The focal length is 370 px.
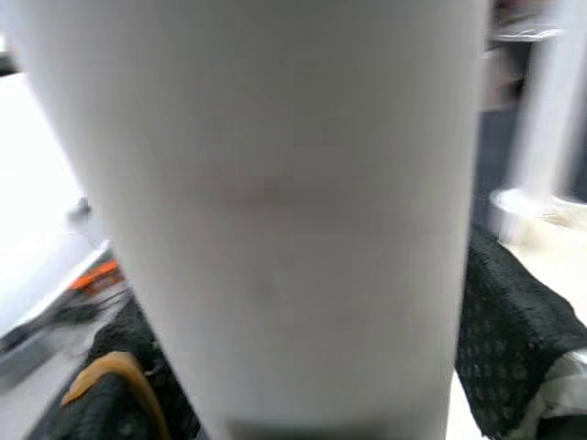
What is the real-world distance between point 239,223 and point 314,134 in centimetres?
1.5

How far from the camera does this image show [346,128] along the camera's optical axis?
0.046 metres

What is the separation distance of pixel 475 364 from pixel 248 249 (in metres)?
0.047

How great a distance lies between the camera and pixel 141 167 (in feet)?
0.159

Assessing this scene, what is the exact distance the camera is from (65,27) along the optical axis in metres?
0.044

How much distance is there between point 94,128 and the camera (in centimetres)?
4.8

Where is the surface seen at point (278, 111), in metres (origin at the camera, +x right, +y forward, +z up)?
(-0.002, 0.045, 0.013)

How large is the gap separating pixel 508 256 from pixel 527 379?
0.090ft

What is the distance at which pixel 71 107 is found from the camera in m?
0.047

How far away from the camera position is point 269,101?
0.146 ft

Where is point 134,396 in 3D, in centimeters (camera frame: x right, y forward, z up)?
(-2.5, 5.8, -2.8)

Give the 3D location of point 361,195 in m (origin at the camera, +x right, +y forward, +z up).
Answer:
(0.009, 0.048, 0.003)

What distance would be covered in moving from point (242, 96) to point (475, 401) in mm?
68

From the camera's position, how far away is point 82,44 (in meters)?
0.044

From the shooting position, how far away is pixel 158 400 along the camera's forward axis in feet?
0.201

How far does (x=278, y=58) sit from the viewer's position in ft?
0.143
